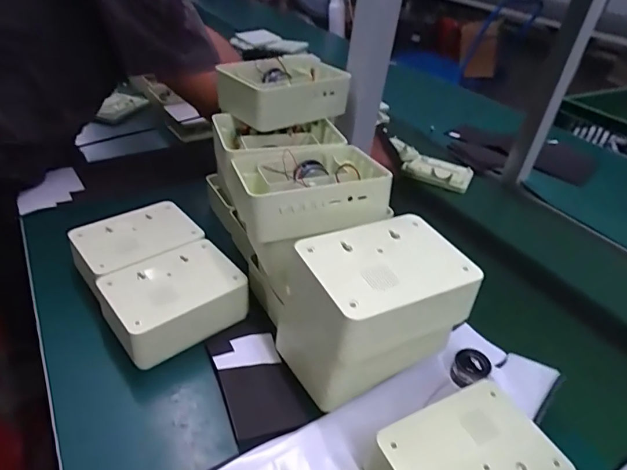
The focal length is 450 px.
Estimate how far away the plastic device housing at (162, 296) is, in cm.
51.8
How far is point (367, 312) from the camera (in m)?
0.378
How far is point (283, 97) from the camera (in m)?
0.542
